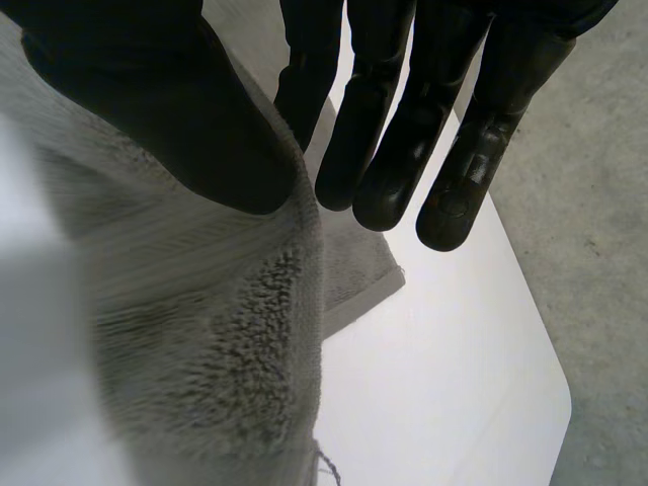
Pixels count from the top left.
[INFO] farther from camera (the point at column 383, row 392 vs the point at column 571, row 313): point at column 571, row 313
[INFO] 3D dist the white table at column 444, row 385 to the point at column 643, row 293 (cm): 38.2
